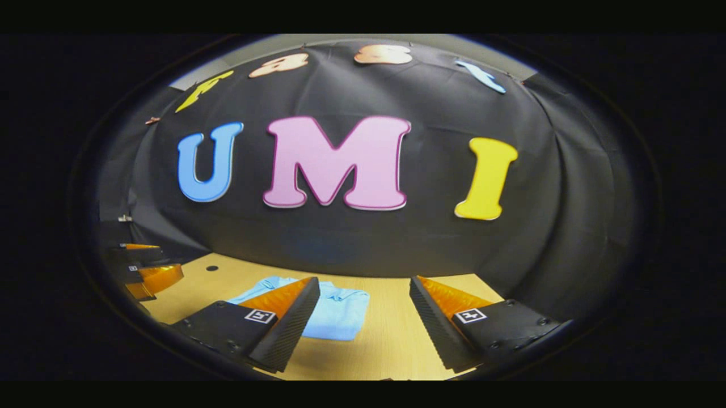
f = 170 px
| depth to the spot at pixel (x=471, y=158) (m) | 0.37 |
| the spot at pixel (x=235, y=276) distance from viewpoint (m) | 0.46 |
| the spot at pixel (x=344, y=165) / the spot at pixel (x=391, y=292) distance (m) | 0.45 |
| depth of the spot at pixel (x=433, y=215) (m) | 0.45 |
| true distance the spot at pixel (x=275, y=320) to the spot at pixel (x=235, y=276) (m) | 0.62 |
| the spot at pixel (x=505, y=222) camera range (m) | 0.45 |
